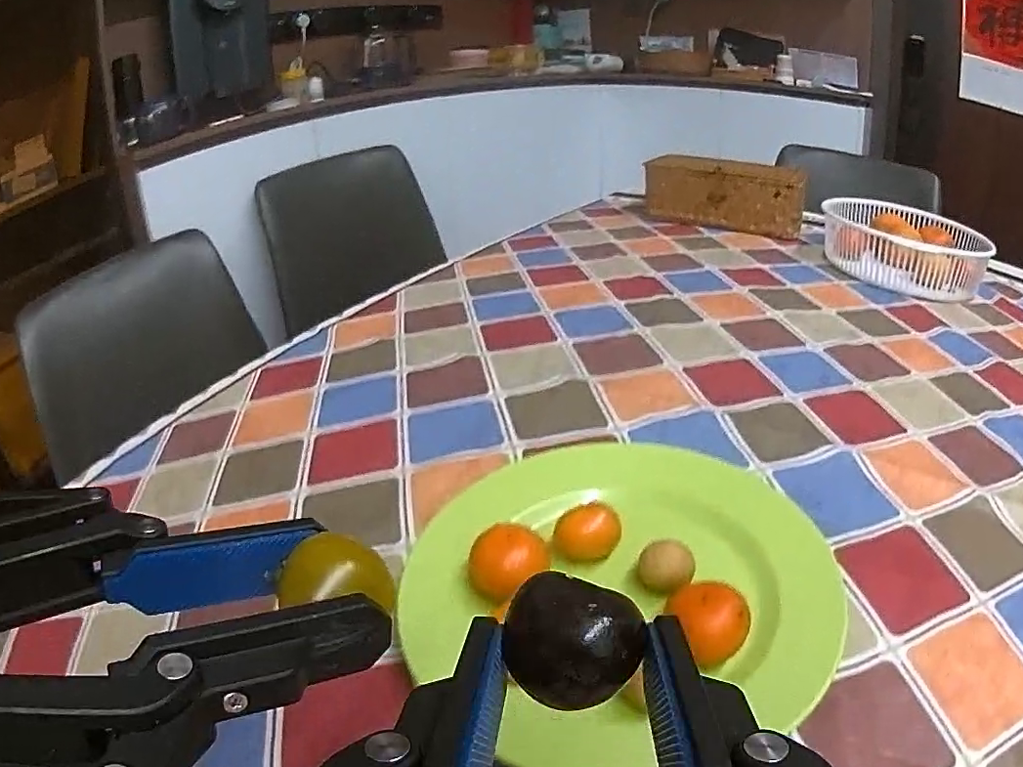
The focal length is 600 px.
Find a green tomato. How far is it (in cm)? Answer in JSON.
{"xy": [329, 563], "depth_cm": 12.3}
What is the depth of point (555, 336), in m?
0.554
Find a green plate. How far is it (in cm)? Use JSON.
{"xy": [747, 536], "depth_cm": 31.7}
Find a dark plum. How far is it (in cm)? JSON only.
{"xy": [568, 637], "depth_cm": 10.8}
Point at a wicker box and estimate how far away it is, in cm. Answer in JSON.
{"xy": [709, 191], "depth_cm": 84.5}
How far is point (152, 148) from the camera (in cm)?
70.8
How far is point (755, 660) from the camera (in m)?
0.256
